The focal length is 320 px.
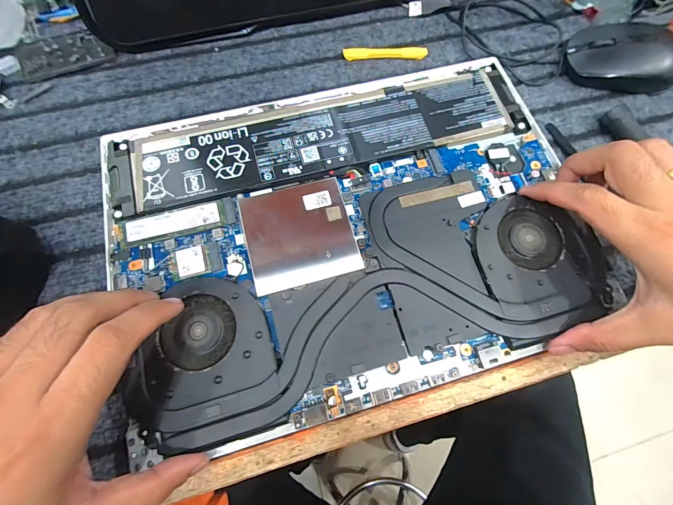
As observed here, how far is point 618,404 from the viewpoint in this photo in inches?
36.73

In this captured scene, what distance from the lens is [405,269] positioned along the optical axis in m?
0.230

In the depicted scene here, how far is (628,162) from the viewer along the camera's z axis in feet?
0.639

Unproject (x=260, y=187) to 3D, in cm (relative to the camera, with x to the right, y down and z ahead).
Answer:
(-5.9, -5.1, 24.8)

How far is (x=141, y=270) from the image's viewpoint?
22.6 centimetres

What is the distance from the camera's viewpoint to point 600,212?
200mm

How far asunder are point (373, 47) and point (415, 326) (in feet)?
0.892

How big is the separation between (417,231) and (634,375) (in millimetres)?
1141

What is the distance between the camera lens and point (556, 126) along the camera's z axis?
11.58 inches

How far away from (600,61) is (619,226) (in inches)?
8.08

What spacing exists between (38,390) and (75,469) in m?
0.038

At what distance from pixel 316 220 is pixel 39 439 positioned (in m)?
0.181

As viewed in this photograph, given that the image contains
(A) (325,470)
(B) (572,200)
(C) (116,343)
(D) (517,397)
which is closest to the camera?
(C) (116,343)

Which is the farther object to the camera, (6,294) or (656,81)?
(656,81)

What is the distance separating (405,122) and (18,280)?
12.36 inches

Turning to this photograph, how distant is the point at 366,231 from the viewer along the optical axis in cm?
24.1

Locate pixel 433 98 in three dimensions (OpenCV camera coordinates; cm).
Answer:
(8.4, -13.3, 27.4)

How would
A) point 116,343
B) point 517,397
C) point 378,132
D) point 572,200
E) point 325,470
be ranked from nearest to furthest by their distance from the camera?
point 116,343 → point 572,200 → point 378,132 → point 517,397 → point 325,470

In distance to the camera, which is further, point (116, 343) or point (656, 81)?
point (656, 81)

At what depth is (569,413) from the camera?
0.468 m

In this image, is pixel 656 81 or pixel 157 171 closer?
pixel 157 171

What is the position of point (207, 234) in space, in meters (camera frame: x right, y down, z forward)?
(-0.096, -0.014, 0.236)

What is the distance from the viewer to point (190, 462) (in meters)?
0.186
